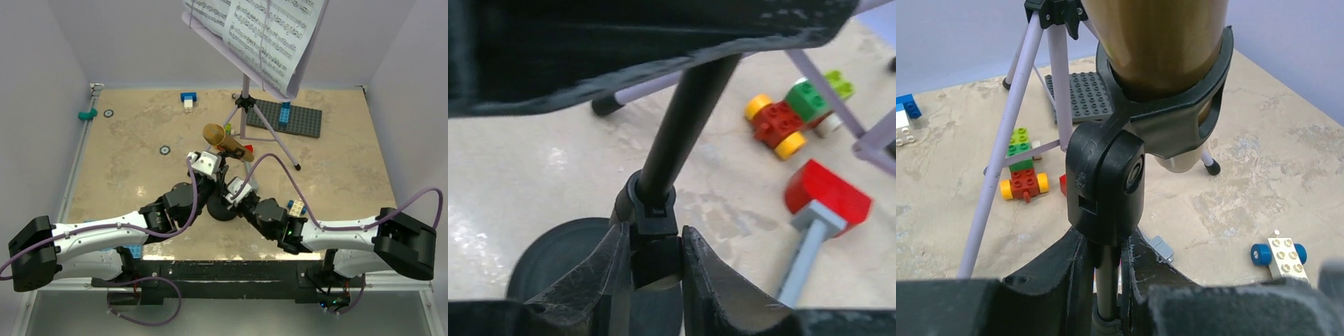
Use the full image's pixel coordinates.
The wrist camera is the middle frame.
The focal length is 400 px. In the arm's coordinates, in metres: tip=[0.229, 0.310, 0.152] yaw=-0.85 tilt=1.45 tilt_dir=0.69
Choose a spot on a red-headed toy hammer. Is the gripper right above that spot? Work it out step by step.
Red-headed toy hammer: pixel (820, 201)
Going straight down, the gripper lands at: (655, 257)
Error right in the image ~ 0.162 m
Error up in the image ~ 0.116 m
Image right, in the arm's axes = (cos(yaw), sin(yaw)) = (cos(-0.85), sin(-0.85)) = (0.660, -0.751)
Image up, in the arm's axes = (-sin(yaw), cos(yaw)) = (0.751, 0.660)
Move = error right * image right + error up * image up = 0.162 * (0.660, -0.751) + 0.116 * (0.751, 0.660) = (0.194, -0.045) m
Goal = tip + move = (0.229, 0.310) + (0.194, -0.045) = (0.423, 0.265) m
Distance to move = sqrt(0.194**2 + (-0.045)**2) = 0.199 m
Lined up (within 0.02 m)? 0.199 >= 0.02, so no
